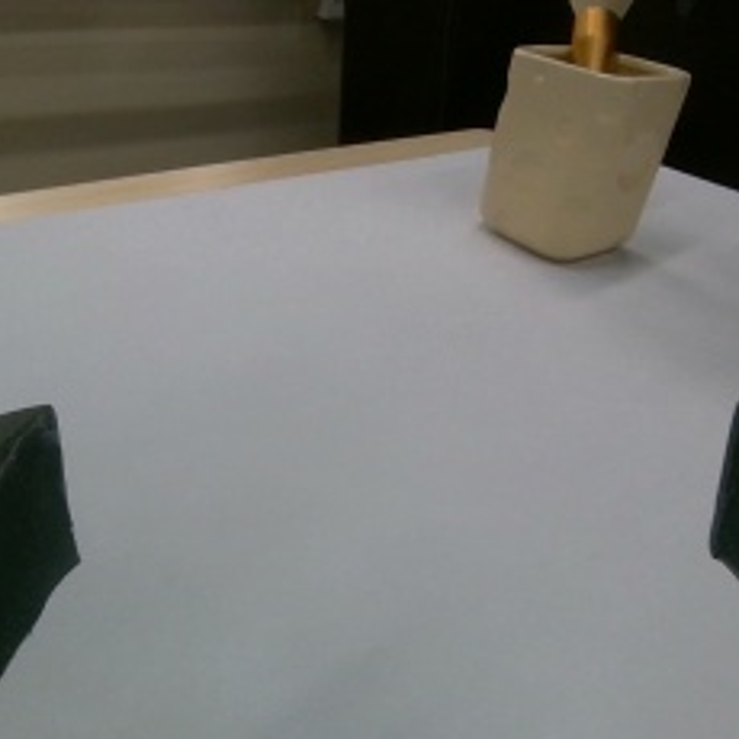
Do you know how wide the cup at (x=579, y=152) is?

about 9.3 centimetres

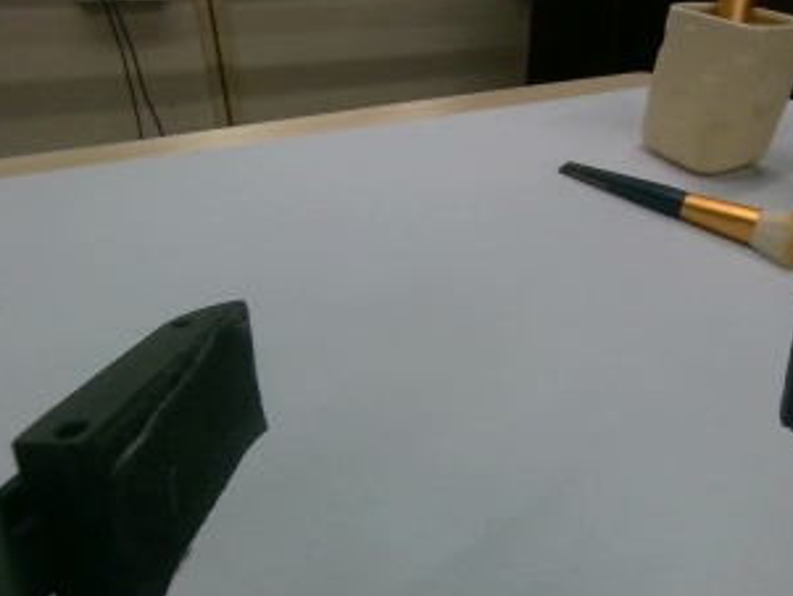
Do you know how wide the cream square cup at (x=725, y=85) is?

about 9.6 centimetres

